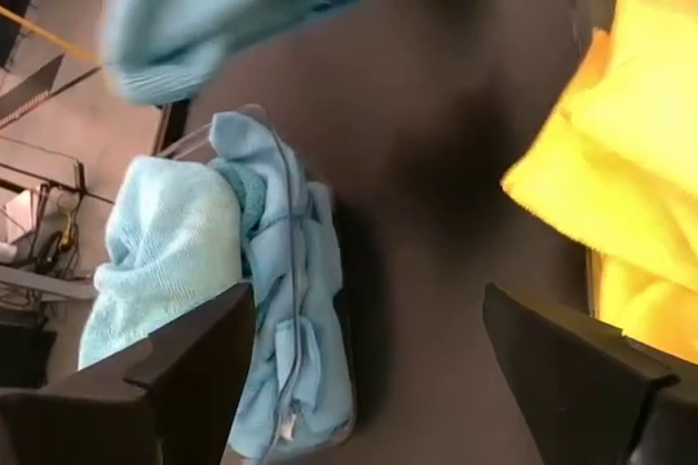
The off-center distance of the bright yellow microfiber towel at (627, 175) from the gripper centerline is 10.1 cm right.
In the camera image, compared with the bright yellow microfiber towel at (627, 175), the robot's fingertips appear lower.
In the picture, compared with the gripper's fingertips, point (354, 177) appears higher.
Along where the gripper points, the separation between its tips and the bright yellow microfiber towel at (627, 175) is 5.9 cm.
